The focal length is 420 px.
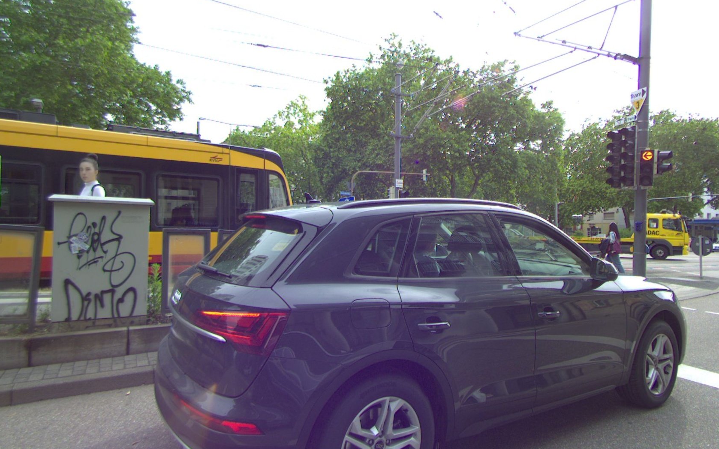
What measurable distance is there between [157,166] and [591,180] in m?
76.8

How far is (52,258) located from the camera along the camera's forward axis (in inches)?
154

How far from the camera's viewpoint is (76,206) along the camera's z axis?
4.03m

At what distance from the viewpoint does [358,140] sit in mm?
55502

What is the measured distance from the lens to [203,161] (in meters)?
10.2

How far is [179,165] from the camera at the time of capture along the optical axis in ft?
32.4

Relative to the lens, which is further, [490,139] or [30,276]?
[490,139]

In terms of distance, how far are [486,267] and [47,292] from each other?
3.86m

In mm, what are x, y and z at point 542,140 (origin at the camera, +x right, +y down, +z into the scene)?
(18500, -8149, 42700)

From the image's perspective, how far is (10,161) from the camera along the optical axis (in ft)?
27.3

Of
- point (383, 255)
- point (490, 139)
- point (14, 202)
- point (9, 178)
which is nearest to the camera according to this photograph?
point (383, 255)

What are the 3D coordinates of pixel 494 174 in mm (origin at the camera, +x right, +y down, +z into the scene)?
(13758, -4918, 42878)

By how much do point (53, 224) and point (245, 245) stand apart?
2.26 metres

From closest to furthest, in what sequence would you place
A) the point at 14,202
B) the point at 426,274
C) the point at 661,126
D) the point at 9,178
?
the point at 426,274, the point at 9,178, the point at 14,202, the point at 661,126

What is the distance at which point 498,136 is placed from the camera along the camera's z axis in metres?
37.0

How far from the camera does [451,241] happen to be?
9.96 feet

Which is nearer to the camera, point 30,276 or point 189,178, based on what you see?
point 30,276

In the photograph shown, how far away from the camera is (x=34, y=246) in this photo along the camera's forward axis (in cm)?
389

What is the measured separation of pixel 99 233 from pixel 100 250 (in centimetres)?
17

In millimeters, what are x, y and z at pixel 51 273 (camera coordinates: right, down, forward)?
(-2852, 440, 3907)

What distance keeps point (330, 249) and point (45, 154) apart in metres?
9.03

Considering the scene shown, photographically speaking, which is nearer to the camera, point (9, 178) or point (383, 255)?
point (383, 255)

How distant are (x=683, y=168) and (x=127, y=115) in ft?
222
